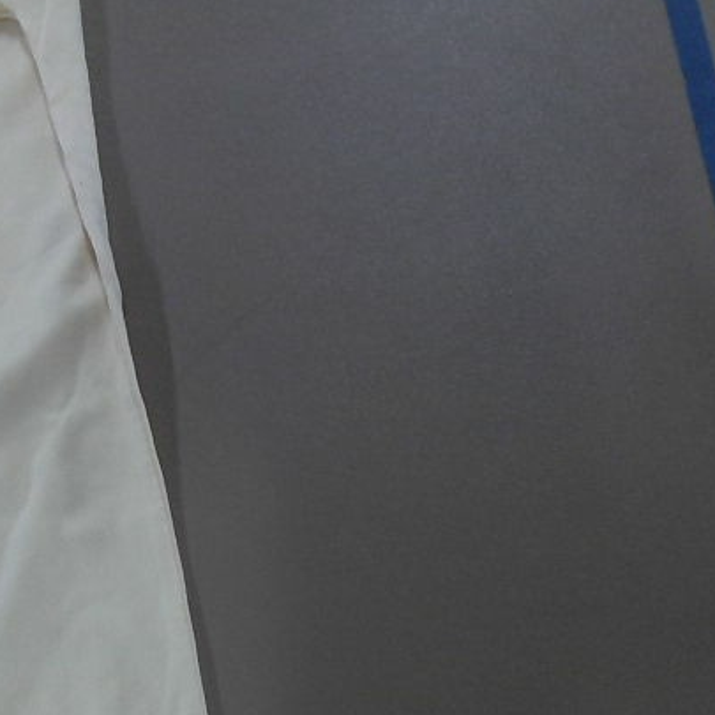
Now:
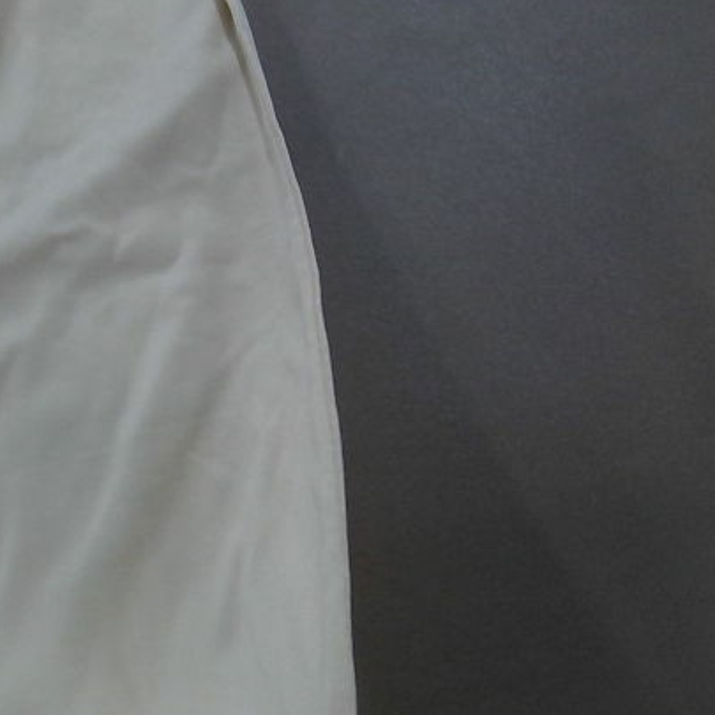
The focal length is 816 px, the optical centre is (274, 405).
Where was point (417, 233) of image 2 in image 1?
[251, 507]
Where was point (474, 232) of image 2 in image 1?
[303, 512]
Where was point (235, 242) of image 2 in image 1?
[82, 497]
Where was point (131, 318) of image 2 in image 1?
out of view
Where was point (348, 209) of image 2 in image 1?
[190, 473]
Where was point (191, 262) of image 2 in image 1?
[39, 513]
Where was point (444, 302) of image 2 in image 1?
[269, 581]
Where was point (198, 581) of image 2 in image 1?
out of view
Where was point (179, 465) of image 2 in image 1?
out of view
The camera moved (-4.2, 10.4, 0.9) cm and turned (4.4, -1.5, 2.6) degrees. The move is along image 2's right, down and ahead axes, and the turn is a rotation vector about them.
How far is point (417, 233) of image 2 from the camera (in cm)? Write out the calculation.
Same point in image 1: (251, 507)
Lens distortion: small
With the camera's turn undone = (251, 507) rotated by (-4.4, 1.5, -2.6) degrees = (278, 572)
Shift in y = 572 − 233 = 339 px
Pixels from centre = 572 − 405 = 167 px
Depth = (focal length × move down − pixels from centre × move ahead) ÷ shift = (816 × 10.4 − 167 × 0.9) ÷ 339 = (8486.4 − 150.3) ÷ 339 = 8336.1 ÷ 339 = 24.6 cm
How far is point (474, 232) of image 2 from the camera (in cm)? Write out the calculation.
Same point in image 1: (303, 512)
Lens distortion: small
With the camera's turn undone = (303, 512) rotated by (-4.4, 1.5, -2.6) degrees = (331, 575)
Shift in y = 575 − 232 = 343 px
Pixels from centre = 575 − 405 = 170 px
Depth = (focal length × move down − pixels from centre × move ahead) ÷ shift = (816 × 10.4 − 170 × 0.9) ÷ 343 = (8486.4 − 153) ÷ 343 = 8333.4 ÷ 343 = 24.3 cm
